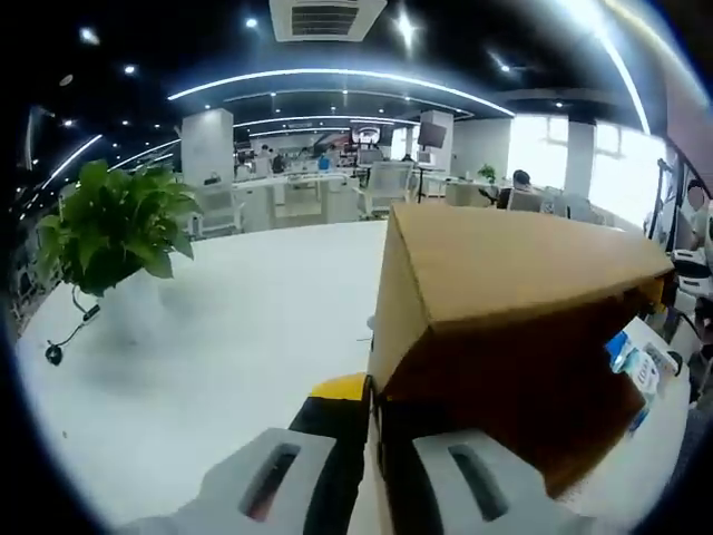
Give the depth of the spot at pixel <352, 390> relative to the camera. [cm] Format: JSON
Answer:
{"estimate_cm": 9.0}
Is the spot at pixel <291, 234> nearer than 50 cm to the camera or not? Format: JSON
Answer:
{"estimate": false}
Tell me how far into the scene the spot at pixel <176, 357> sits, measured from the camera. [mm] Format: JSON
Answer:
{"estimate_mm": 261}
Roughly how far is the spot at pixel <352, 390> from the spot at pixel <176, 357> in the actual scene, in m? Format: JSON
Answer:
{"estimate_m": 0.357}
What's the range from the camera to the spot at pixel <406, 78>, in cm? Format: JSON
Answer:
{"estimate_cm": 302.8}
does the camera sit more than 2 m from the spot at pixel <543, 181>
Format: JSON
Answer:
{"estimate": true}
